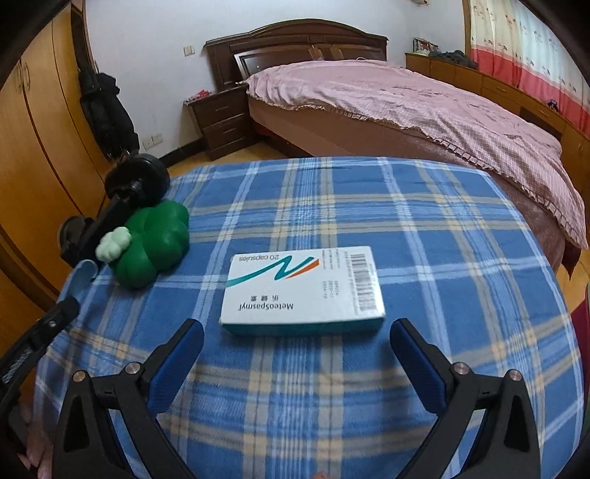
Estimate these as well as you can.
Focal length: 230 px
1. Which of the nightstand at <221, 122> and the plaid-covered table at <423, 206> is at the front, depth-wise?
The plaid-covered table
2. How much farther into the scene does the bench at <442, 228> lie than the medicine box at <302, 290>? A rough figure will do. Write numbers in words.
Four centimetres
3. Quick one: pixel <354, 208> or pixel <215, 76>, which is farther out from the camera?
Pixel <215, 76>
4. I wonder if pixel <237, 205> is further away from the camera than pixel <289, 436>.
Yes
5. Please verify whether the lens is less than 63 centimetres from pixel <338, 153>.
No
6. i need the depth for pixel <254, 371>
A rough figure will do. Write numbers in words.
Eleven centimetres
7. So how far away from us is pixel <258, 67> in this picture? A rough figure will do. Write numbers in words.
One hundred thirty-five centimetres
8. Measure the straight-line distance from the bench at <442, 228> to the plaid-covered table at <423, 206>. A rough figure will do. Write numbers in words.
Three centimetres
